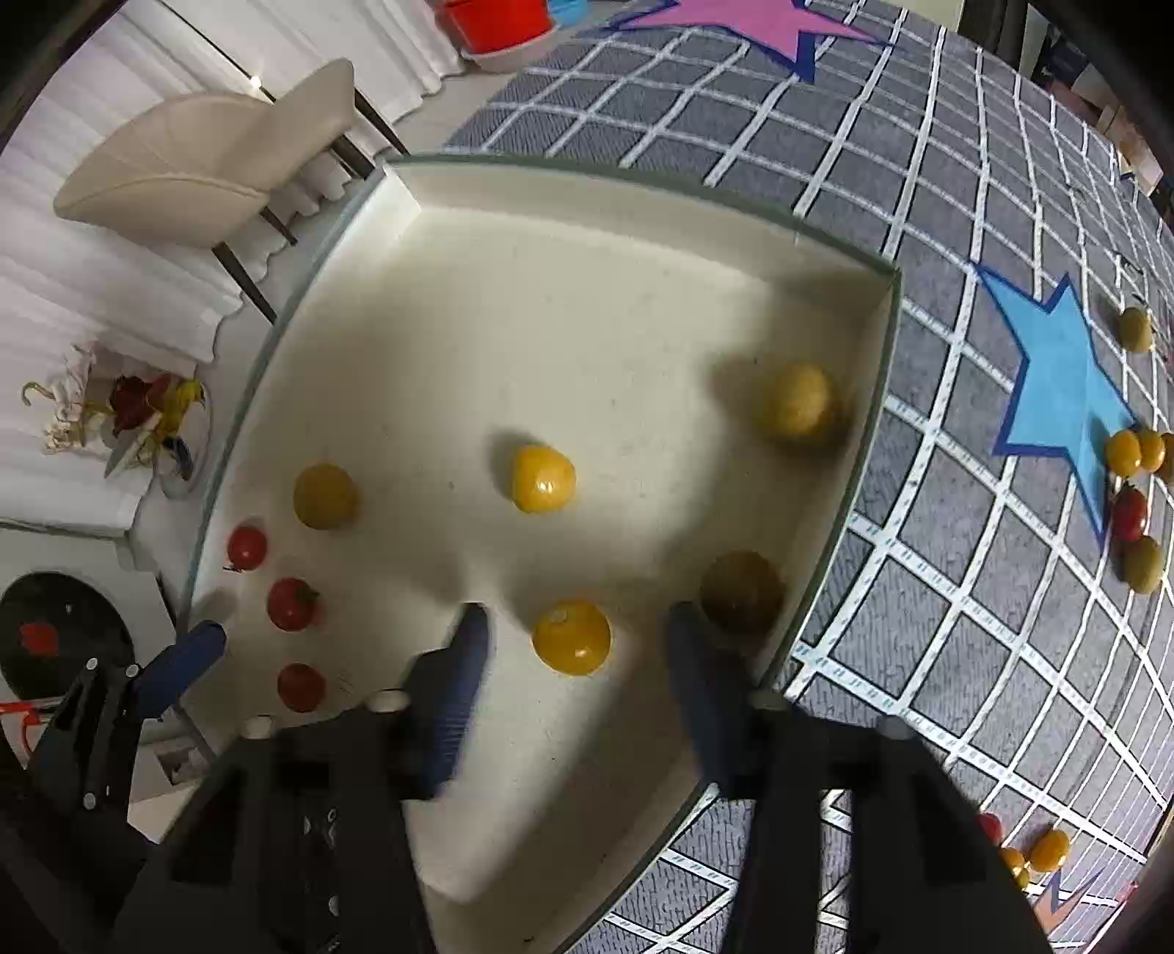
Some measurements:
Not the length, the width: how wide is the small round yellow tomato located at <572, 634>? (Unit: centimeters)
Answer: Close to 2.1 cm.
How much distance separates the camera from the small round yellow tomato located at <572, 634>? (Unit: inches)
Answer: Looks like 4.6 in.
